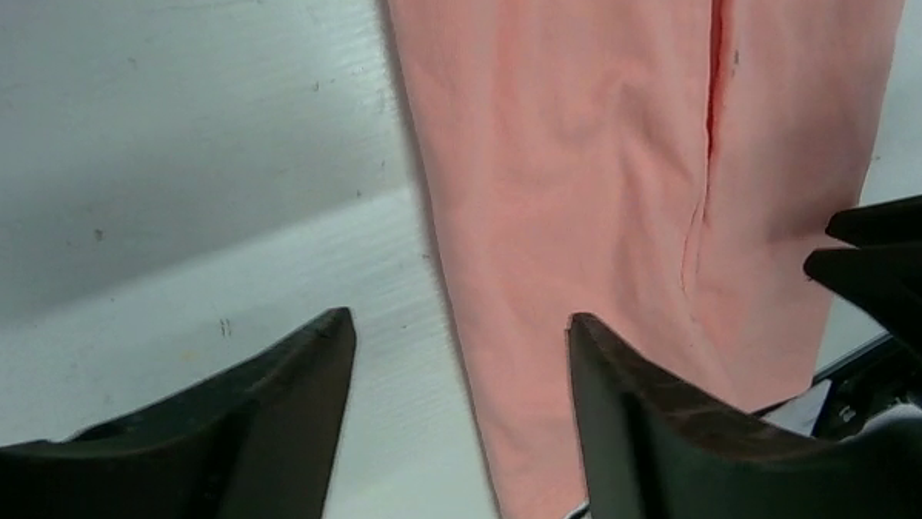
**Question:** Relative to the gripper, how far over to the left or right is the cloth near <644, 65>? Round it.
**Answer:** 6 cm to the right

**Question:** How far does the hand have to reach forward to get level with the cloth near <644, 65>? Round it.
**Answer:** roughly 9 cm

